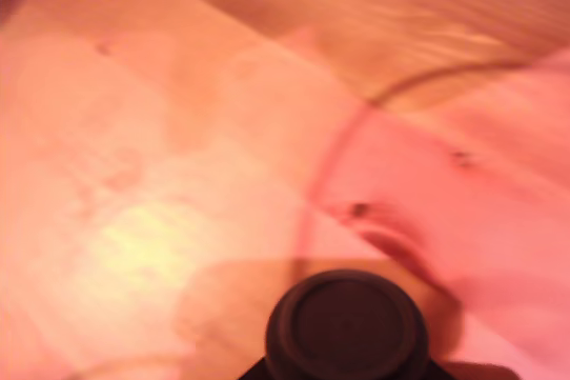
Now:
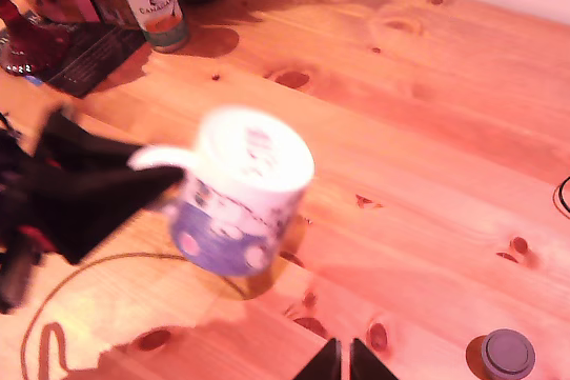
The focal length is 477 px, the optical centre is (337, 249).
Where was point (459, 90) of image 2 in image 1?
out of view
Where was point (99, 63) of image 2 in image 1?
out of view
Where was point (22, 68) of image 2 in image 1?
out of view
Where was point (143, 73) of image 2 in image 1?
out of view
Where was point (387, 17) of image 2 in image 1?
out of view
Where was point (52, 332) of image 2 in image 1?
out of view
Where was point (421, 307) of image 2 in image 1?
out of view
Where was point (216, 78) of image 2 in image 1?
out of view
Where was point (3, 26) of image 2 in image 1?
out of view
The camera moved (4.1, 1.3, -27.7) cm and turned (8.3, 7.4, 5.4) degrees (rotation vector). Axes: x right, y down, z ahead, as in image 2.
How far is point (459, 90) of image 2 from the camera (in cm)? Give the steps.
Same point in image 1: out of view, so can't triangulate
Depth by eye: about 51.5 cm
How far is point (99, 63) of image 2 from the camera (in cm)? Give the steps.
Same point in image 1: out of view, so can't triangulate
Depth by eye: about 58.7 cm
